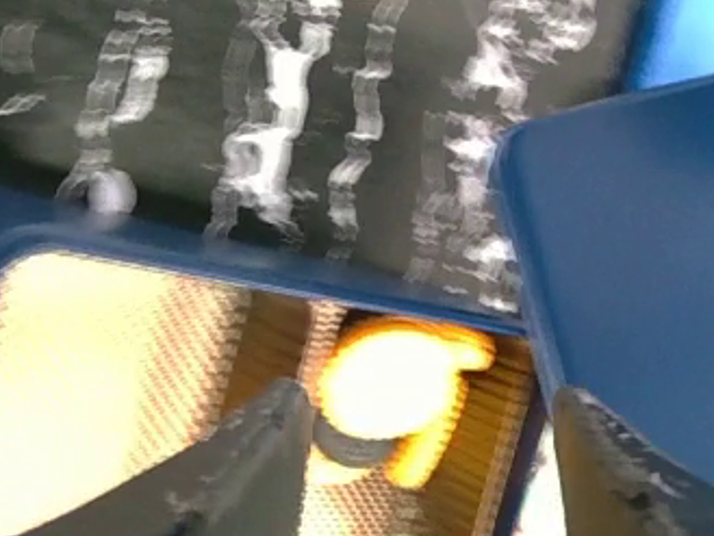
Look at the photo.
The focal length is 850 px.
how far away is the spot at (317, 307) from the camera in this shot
Estimated at 10.5 in.
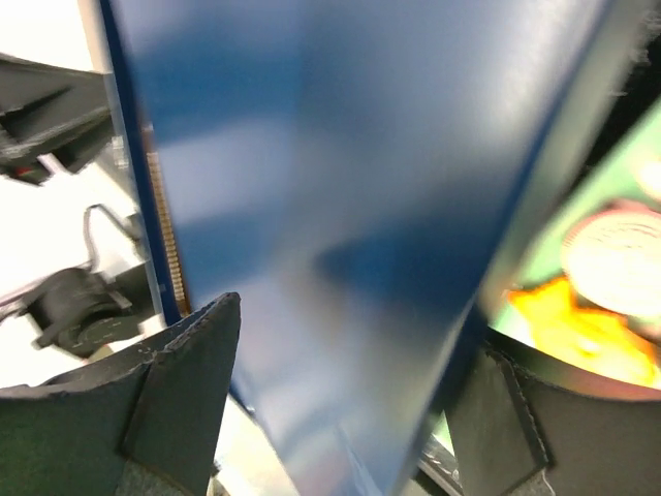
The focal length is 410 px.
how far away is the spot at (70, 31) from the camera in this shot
Estimated at 15.7 in.
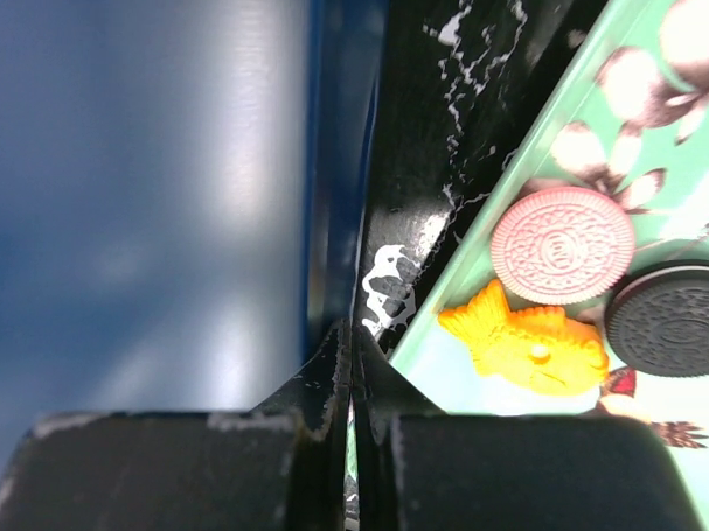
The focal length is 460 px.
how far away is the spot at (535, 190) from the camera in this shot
Estimated at 5.9 in.
